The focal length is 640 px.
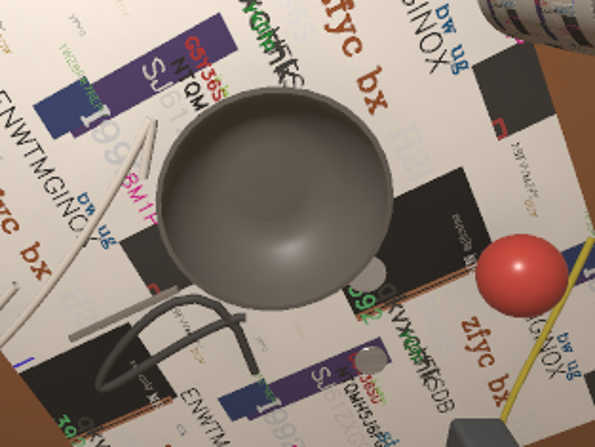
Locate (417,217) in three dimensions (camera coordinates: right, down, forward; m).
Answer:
(0.071, -0.003, 0.401)

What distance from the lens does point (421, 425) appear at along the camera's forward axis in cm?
45.9

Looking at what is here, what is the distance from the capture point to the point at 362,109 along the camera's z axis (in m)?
0.372

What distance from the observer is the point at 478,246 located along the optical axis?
412mm

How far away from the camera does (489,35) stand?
1.200 ft

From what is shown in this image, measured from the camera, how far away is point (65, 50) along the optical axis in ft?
1.115

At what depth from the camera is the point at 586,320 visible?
44.0 centimetres

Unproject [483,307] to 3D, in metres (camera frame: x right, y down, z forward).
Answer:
(0.118, 0.054, 0.429)

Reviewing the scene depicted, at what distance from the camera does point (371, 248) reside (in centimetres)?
35.7

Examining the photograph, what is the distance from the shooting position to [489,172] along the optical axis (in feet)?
1.296
